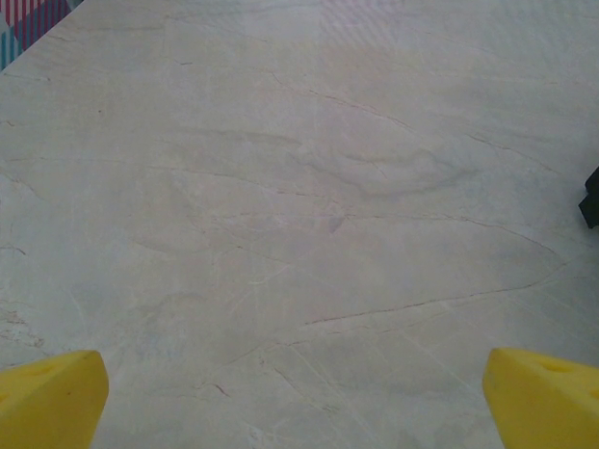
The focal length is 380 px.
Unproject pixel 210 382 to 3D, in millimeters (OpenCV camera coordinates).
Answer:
(-33, 58, 138)

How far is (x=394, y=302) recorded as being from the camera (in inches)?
6.20

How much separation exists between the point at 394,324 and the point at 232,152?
0.13 metres

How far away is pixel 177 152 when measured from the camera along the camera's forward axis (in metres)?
0.21

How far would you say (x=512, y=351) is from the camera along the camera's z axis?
0.09 meters

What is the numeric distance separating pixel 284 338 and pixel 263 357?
11 millimetres

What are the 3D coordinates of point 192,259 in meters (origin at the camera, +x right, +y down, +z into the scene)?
(-0.049, 0.016, 0.171)

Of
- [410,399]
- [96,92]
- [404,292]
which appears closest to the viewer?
[410,399]

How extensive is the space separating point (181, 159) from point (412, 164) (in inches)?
5.04

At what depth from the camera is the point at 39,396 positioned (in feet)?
0.23

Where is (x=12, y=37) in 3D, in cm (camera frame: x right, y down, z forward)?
(-26.5, -17.3, 34.1)

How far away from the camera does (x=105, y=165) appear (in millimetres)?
209

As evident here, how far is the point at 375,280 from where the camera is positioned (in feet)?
0.54

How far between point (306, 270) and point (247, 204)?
1.89 inches

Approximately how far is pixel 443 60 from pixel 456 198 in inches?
5.25

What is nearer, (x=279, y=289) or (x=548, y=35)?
(x=279, y=289)

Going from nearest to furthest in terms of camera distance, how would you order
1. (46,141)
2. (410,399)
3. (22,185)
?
(410,399) → (22,185) → (46,141)

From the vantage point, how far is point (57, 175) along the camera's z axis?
204 mm

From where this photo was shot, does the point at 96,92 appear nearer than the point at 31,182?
No

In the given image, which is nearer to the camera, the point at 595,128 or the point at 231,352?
the point at 231,352

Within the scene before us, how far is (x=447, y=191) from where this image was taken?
0.20m

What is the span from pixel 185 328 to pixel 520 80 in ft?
0.85

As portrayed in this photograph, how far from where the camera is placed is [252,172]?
204mm
